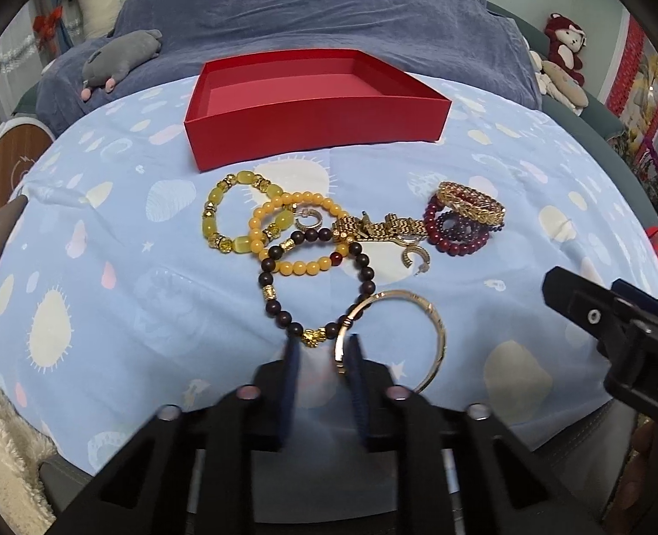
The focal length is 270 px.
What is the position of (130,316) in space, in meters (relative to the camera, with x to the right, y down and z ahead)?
(-0.117, 0.029, 0.124)

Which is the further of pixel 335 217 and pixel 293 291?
pixel 335 217

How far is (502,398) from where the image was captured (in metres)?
0.112

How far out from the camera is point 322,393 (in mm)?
114

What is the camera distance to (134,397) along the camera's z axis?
3.90 inches

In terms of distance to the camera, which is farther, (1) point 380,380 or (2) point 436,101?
(2) point 436,101

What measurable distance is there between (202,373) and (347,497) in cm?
9.0

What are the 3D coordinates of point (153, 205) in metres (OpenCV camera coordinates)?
(-0.138, -0.050, 0.174)

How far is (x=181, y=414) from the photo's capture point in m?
0.062

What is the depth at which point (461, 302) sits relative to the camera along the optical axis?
144 millimetres

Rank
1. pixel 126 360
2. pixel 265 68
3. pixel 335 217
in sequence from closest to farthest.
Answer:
pixel 126 360, pixel 335 217, pixel 265 68

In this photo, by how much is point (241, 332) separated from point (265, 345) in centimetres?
1.4

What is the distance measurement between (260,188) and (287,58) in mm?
285

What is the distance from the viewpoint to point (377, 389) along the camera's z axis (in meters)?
0.083

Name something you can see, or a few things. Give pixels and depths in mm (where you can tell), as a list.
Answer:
- crescent earring [416,257]: 160 mm
- light blue sheet [104,259]: 143 mm
- dark blue blanket [322,28]
- yellow-green bead bracelet [218,206]
- grey plush animal [119,57]
- thin gold bangle [434,319]

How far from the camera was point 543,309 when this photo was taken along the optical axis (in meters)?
0.143

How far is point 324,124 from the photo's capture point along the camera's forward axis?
194 millimetres

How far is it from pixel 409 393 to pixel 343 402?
0.150 ft
